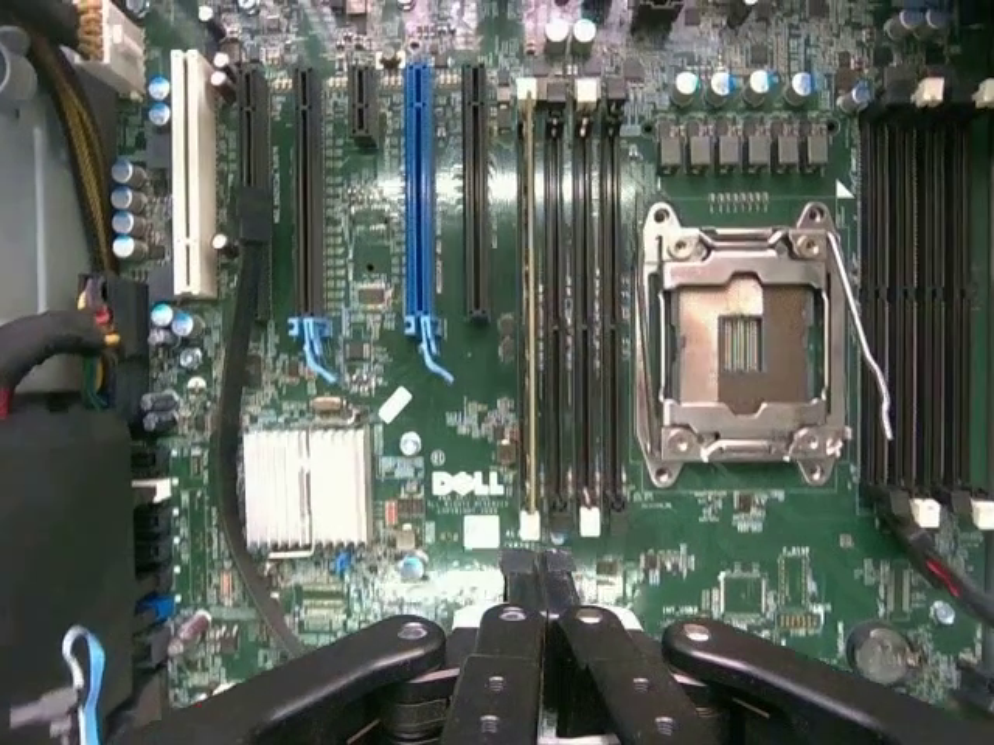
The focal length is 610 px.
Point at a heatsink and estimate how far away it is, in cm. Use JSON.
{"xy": [306, 483], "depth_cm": 21.9}
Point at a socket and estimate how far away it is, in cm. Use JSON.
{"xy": [747, 340], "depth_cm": 22.0}
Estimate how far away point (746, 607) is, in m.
0.23
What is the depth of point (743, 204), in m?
0.22
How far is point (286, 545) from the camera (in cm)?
22.4
